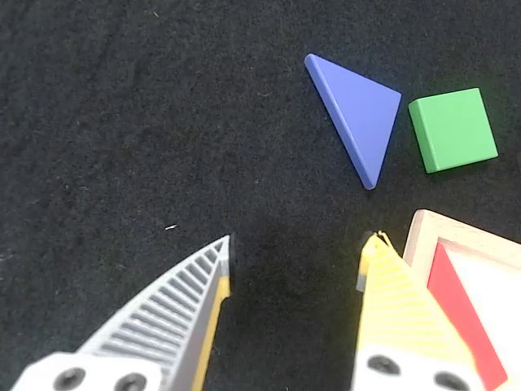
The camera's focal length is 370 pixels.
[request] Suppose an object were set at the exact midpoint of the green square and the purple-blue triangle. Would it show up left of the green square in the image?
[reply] yes
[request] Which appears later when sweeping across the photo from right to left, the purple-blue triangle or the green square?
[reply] the purple-blue triangle
